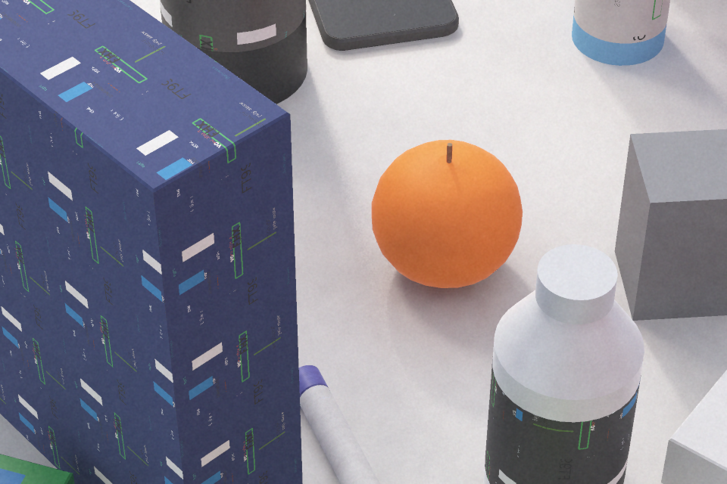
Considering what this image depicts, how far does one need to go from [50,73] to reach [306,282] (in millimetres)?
267

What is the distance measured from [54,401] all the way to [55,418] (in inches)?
0.49

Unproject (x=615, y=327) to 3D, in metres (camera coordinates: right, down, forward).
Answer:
(0.096, 0.033, 0.693)

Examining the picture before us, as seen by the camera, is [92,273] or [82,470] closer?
[92,273]

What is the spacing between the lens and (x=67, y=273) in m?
0.664

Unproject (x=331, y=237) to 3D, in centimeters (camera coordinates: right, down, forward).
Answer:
(-1.6, -0.2, 88.6)

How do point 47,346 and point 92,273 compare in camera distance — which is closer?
point 92,273

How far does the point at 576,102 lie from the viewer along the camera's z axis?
3.155 feet

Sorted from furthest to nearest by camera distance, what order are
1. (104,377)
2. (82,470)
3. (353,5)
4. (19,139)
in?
(353,5) → (82,470) → (104,377) → (19,139)

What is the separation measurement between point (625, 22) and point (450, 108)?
104 mm

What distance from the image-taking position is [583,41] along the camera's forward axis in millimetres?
987

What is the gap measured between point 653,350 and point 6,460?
29.5 centimetres

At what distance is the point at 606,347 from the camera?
0.690 meters

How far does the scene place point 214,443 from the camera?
67.9cm

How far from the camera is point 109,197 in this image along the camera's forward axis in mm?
605

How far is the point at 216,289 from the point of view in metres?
0.628

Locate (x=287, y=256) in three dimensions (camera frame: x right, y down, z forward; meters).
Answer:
(-0.027, 0.005, 0.648)

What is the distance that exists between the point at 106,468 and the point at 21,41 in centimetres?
19.0

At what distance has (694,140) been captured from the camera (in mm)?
825

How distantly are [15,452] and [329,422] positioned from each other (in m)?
0.137

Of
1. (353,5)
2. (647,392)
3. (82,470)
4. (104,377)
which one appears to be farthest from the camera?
(353,5)

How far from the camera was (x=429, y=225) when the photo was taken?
2.682 ft
